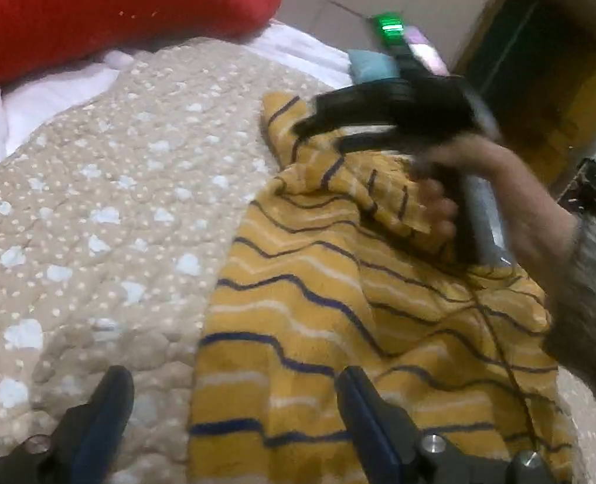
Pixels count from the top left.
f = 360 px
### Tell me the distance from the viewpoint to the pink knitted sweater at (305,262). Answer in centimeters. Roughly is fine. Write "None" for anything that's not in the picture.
None

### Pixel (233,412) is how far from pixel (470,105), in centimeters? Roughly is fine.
26 cm

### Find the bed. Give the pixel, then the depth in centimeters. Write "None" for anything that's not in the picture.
(6,258), 14 cm

